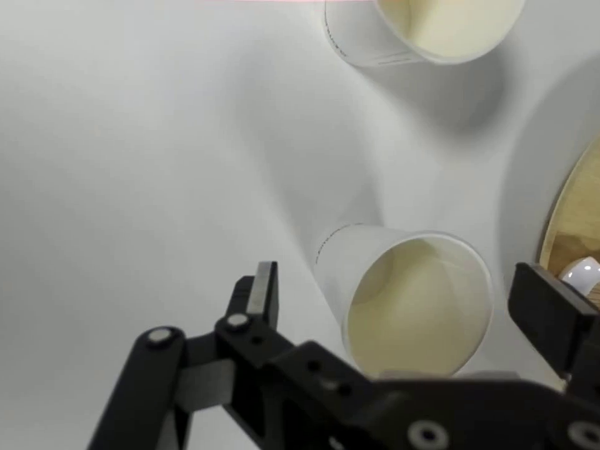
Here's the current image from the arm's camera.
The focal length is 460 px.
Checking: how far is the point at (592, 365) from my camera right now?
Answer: 9.6 cm
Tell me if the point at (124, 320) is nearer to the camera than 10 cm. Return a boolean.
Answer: false
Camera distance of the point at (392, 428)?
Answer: 7.3 cm
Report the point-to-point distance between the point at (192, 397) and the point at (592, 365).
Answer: 9.0 cm
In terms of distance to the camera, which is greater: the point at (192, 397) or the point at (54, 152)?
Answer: the point at (54, 152)
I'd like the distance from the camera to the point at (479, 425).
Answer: 8.4 cm
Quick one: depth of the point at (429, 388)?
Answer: 9.4 cm
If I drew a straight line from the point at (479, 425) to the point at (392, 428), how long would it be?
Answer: 2.2 cm
